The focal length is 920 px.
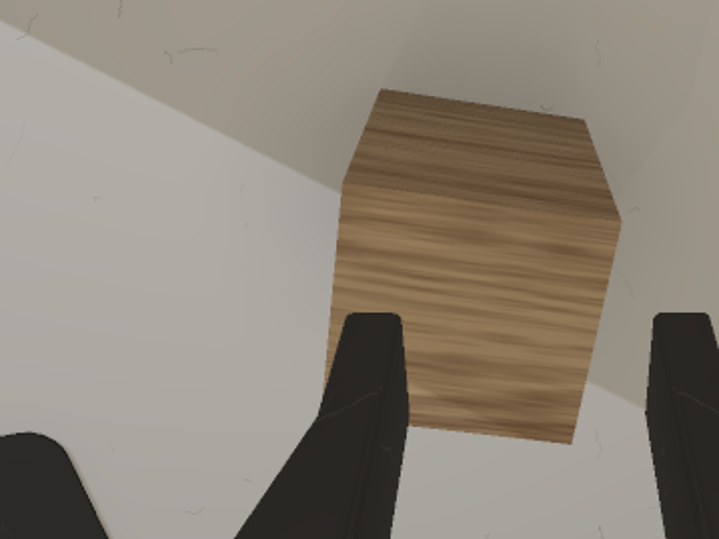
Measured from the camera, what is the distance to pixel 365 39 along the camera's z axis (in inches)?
7.75

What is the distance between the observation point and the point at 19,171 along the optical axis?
0.220 m

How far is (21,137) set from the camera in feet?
0.709

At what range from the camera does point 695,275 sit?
0.210 metres

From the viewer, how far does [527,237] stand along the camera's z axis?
0.147 m

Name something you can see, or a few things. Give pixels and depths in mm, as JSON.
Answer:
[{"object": "block", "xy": [479, 259], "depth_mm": 150}]
